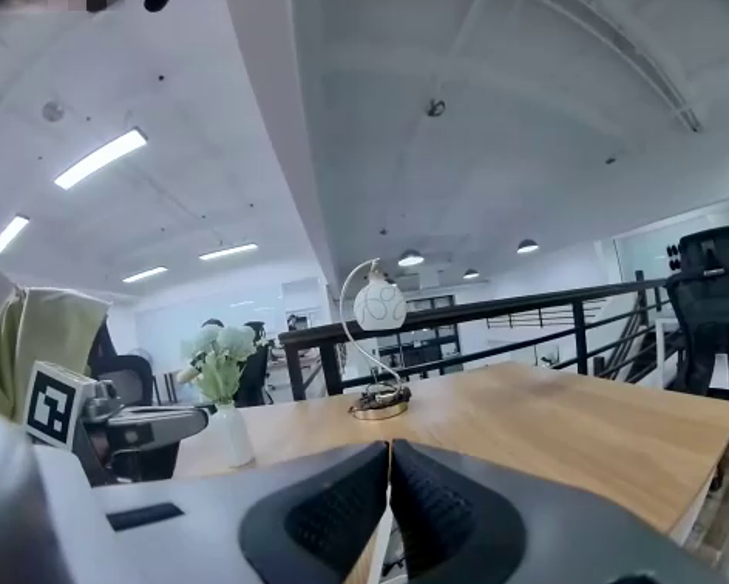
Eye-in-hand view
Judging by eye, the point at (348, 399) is 2.4 feet from the camera.
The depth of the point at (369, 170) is 12.2 feet.
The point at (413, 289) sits 23.9 feet from the camera.
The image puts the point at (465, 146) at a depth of 10.4 feet.
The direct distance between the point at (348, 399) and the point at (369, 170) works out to 12.5 feet.
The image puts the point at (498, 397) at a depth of 1.6 feet.
